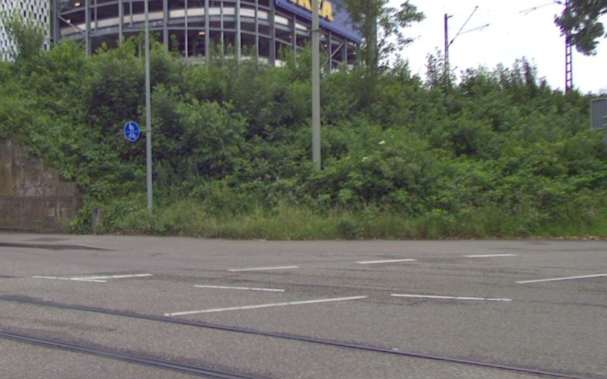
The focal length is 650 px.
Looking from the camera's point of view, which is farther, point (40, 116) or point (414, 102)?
point (414, 102)

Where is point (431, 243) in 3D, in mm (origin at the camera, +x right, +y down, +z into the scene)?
(3385, 1439, 18842)

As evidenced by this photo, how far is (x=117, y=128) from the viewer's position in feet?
76.7

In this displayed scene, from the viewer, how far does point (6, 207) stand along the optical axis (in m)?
21.9

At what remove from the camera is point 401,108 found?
26.5 metres

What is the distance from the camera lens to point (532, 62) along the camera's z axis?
3976 centimetres

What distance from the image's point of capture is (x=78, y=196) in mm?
20745

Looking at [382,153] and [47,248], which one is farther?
[382,153]

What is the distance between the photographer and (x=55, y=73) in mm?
26122

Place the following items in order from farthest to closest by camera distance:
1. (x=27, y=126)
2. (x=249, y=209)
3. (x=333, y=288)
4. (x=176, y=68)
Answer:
(x=176, y=68) > (x=27, y=126) > (x=249, y=209) > (x=333, y=288)

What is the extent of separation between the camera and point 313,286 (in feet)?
33.0

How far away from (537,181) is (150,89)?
14286mm

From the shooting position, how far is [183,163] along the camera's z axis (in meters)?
21.8

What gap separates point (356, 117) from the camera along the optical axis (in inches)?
1106

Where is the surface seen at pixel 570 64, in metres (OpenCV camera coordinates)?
(15.62, -7.29, 42.33)

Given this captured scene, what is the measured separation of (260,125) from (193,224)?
576 cm

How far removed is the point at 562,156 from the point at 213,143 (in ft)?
41.5

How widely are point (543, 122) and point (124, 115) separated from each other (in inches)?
710

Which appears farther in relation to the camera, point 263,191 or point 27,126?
point 27,126

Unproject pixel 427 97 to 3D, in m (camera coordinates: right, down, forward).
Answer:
(5.13, -3.83, 29.10)

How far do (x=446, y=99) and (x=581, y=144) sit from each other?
24.3ft

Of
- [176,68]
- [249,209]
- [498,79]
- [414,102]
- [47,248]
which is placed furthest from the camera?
[498,79]

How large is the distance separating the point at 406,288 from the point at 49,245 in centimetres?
1188
